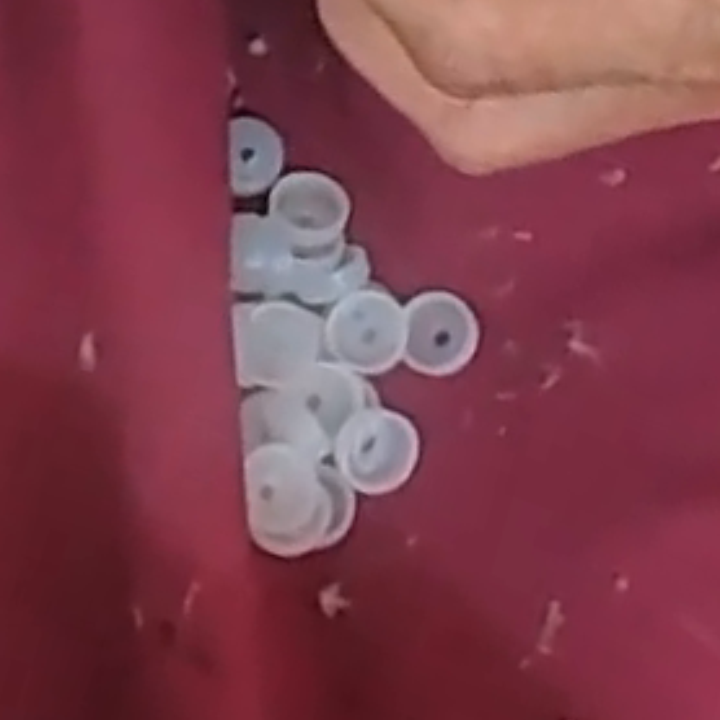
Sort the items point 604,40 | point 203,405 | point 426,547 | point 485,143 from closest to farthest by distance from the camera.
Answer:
point 604,40, point 485,143, point 203,405, point 426,547

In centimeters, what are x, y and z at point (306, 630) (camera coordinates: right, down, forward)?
(-1.1, 5.2, 31.5)

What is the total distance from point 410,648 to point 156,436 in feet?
0.222

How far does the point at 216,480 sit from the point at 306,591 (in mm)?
43

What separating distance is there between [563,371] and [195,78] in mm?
92

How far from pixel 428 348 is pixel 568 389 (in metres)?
0.031

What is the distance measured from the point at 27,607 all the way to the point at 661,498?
12.1cm

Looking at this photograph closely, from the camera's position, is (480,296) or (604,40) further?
(480,296)

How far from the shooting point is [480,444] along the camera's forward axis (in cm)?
31.9

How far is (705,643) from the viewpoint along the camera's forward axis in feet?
0.972

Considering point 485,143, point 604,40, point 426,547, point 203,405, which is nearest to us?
point 604,40

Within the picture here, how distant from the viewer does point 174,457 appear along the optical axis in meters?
0.282

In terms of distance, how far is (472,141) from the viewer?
23.7 cm

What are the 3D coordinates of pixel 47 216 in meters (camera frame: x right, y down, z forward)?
(-0.061, -0.028, 0.307)

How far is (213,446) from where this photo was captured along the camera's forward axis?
0.285 meters

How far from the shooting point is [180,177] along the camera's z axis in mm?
289

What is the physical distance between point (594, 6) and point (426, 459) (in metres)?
0.135

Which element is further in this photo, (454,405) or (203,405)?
(454,405)

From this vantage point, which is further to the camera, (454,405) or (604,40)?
(454,405)

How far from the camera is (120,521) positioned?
0.304 m

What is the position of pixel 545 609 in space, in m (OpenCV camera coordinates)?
(0.035, 0.046, 0.306)

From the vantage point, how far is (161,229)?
286 millimetres

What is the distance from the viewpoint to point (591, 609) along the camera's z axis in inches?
11.93
